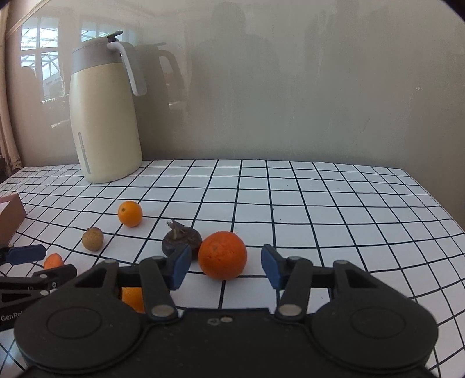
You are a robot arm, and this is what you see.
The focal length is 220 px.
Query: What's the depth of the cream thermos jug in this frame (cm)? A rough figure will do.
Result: 31
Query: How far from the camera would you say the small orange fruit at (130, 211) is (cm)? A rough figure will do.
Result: 24
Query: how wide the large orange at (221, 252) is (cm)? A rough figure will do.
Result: 4
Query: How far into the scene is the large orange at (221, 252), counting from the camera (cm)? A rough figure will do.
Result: 17
